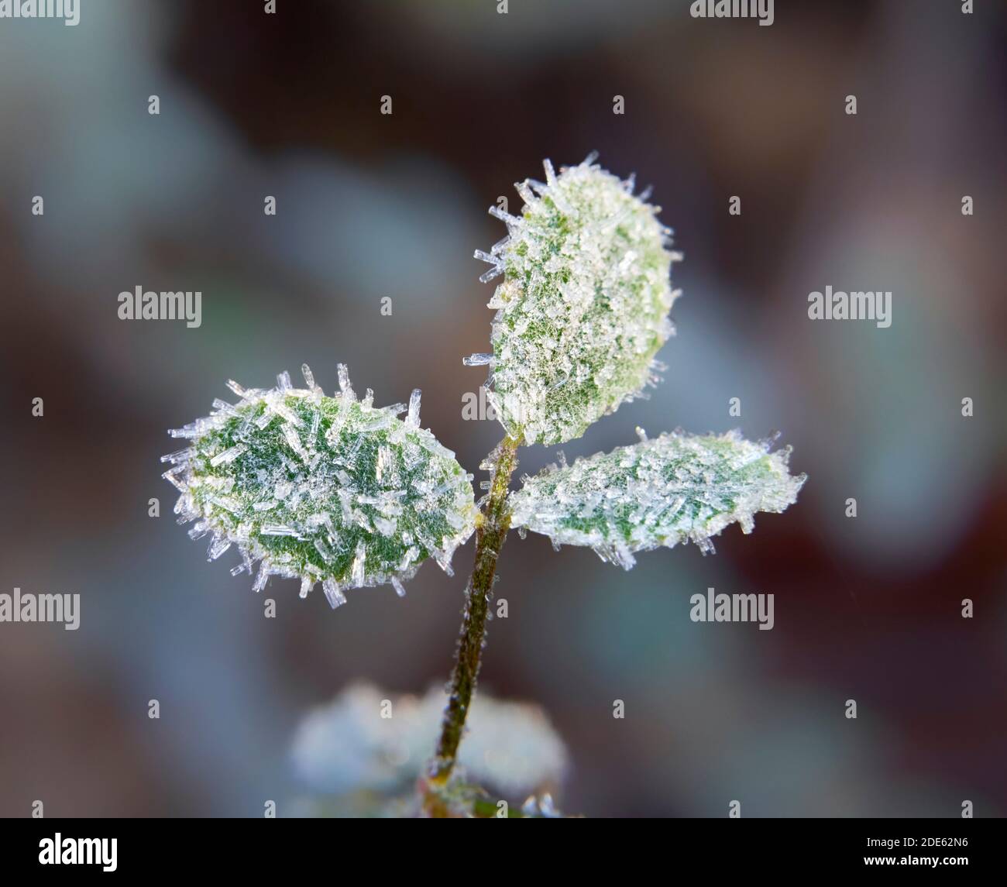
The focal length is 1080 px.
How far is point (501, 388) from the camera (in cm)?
4.1
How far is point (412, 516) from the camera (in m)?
0.040
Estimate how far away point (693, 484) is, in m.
0.040
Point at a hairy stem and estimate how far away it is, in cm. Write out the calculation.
Location: (476, 609)
Opposite edges: (440, 785), (510, 437)
Size in the image = sqrt((510 - 440)^2 + (785 - 437)^2) = 355 px
True size ≈ 1.4 cm
Depth = focal length * true size / size in the image = 1080 * 1.4 / 355 = 4.3 cm
